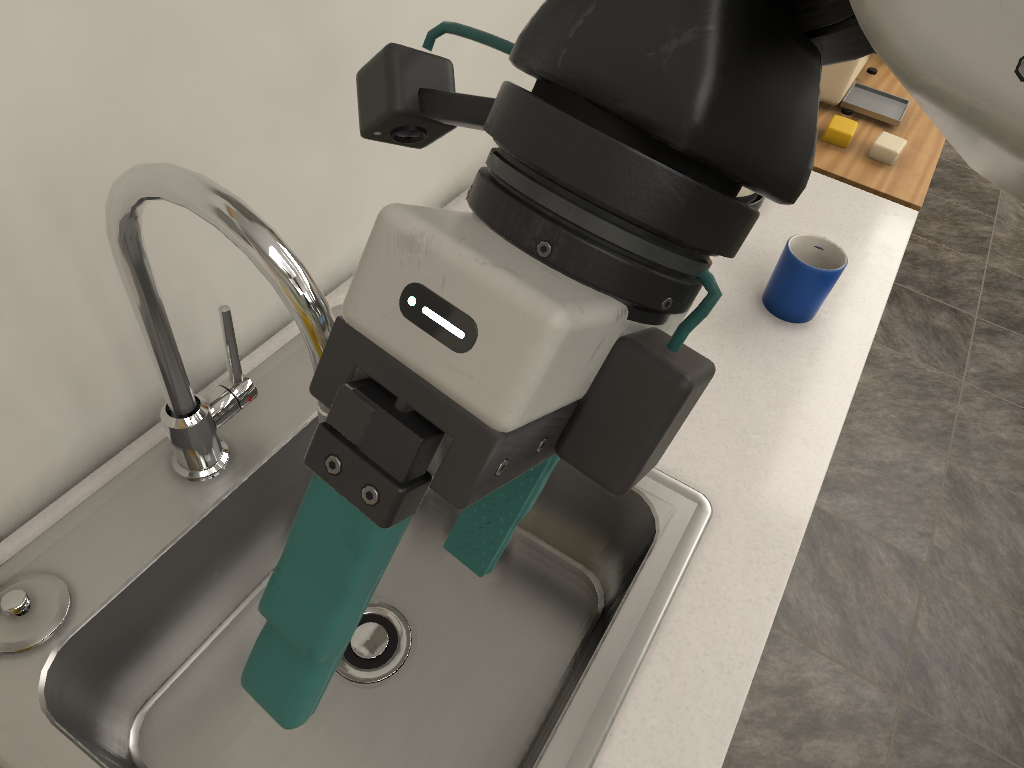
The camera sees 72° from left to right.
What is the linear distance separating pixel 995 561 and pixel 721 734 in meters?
1.676

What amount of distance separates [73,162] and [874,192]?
1.218 m

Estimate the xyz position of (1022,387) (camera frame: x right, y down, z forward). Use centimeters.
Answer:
(169.1, 1.2, 232.1)

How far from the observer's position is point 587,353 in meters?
0.151

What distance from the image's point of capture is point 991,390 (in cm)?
229.3

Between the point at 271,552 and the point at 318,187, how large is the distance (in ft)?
1.353

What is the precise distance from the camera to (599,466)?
0.563 ft

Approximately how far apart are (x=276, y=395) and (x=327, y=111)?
0.306m

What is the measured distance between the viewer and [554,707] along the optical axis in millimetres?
705

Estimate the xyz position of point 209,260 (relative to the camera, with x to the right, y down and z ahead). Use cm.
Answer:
(-29.6, -12.1, 68.5)

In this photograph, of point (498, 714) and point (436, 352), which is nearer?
point (436, 352)

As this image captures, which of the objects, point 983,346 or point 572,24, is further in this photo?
point 983,346

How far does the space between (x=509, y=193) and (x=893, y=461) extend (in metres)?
2.195

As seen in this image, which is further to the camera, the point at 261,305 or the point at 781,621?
the point at 781,621

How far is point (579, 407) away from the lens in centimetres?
17.2

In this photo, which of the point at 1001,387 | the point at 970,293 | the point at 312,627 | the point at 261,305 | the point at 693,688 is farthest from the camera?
the point at 970,293

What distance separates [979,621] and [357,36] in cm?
189.1

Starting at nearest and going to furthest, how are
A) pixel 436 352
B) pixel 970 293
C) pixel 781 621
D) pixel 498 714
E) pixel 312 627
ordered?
pixel 436 352
pixel 312 627
pixel 498 714
pixel 781 621
pixel 970 293

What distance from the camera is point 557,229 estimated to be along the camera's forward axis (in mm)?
151

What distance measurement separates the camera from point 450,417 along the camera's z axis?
142mm

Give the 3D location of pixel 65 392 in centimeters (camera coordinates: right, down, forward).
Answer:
(-38.9, 0.7, 61.0)

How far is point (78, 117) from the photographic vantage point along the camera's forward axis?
50.8 centimetres

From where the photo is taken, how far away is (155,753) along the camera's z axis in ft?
2.213
